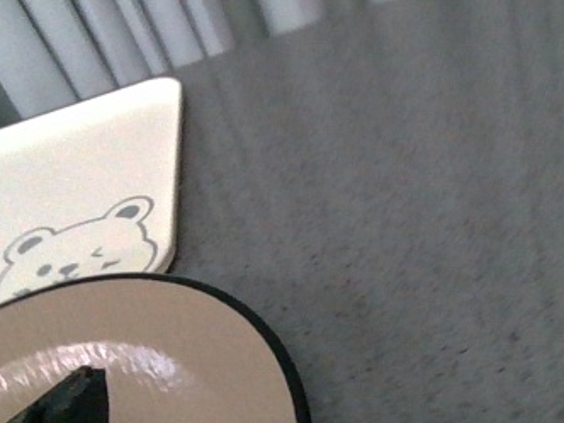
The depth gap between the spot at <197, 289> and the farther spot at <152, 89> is 12.4 inches.
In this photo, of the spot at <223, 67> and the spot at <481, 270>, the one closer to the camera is the spot at <481, 270>.
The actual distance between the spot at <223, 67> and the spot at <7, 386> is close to 15.5 inches.
